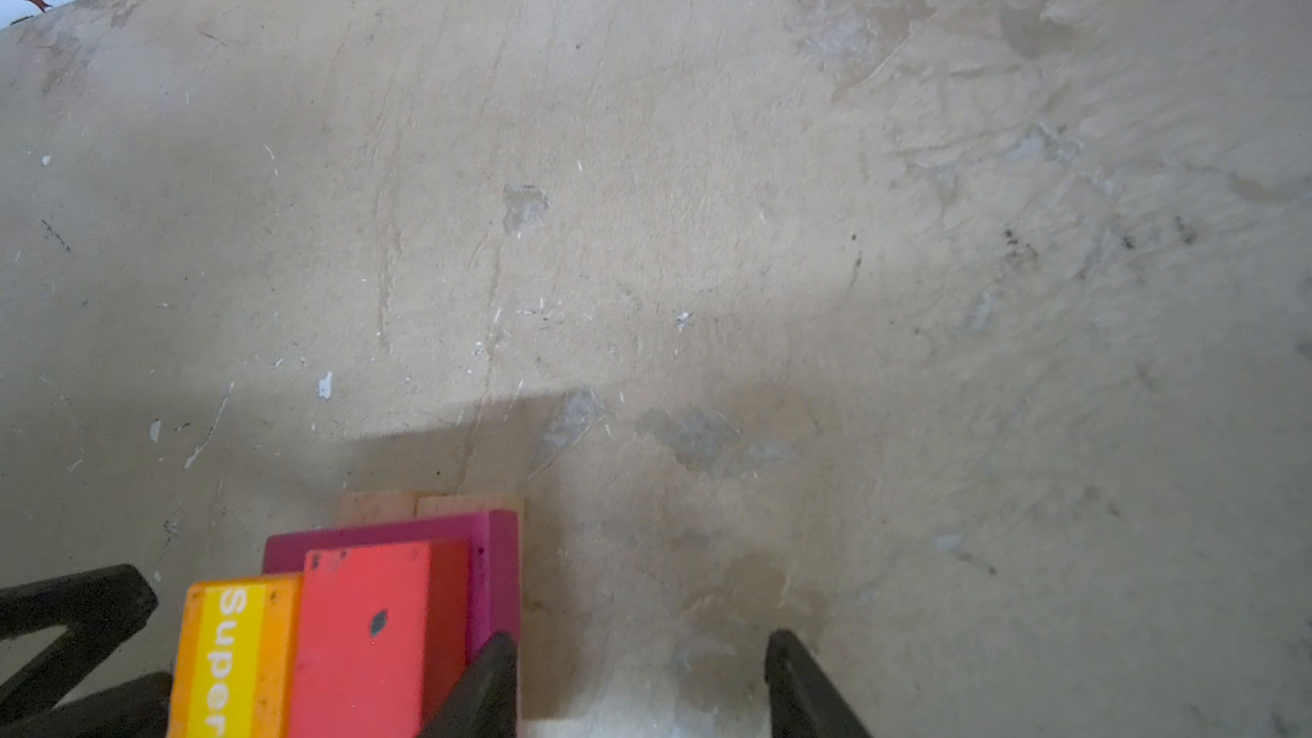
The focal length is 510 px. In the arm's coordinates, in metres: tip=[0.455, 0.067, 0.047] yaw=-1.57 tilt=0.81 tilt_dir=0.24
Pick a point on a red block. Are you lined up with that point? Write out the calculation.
Red block: pixel (382, 599)
Where the gripper would land if lowered straight down: (664, 633)
Offset right in the image ≈ -0.046 m
Offset up in the image ≈ 0.011 m
Image right, in the arm's axes = (cos(yaw), sin(yaw)) = (cos(-1.57), sin(-1.57)) = (0.001, -1.000)
Image up, in the arm's axes = (-sin(yaw), cos(yaw)) = (1.000, 0.001)
Move = offset right × image right + offset up × image up = -0.046 × (0.001, -1.000) + 0.011 × (1.000, 0.001) = (0.011, 0.046) m
New position = tip + move = (0.455, 0.067) + (0.011, 0.046) = (0.466, 0.113) m
Distance to move = √(0.011² + 0.046²) = 0.047 m
Lined up (within 0.02 m)? 0.047 ≥ 0.02, so no
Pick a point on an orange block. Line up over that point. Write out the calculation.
Orange block: pixel (237, 627)
Where the gripper would land if lowered straight down: (664, 633)
Offset right in the image ≈ -0.079 m
Offset up in the image ≈ 0.005 m
Image right, in the arm's axes = (cos(yaw), sin(yaw)) = (cos(-1.57), sin(-1.57)) = (0.001, -1.000)
Image up, in the arm's axes = (-sin(yaw), cos(yaw)) = (1.000, 0.001)
Move = offset right × image right + offset up × image up = -0.079 × (0.001, -1.000) + 0.005 × (1.000, 0.001) = (0.005, 0.079) m
New position = tip + move = (0.455, 0.067) + (0.005, 0.079) = (0.460, 0.146) m
Distance to move = √(0.005² + 0.079²) = 0.079 m
Lined up before the move (within 0.02 m)? 0.079 ≥ 0.02, so no
